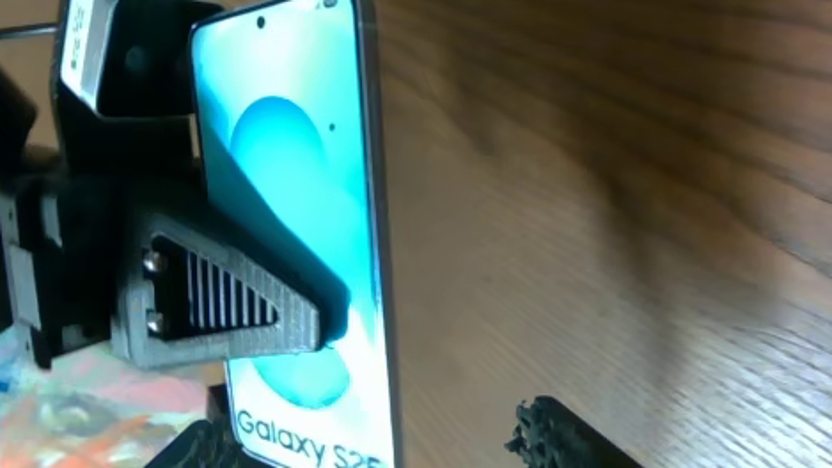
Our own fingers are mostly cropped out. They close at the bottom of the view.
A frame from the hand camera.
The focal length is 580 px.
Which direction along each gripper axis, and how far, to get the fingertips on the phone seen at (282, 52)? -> Left: 2.0 cm, up: 5.4 cm and forward: 8.9 cm
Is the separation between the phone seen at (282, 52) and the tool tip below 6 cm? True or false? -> False
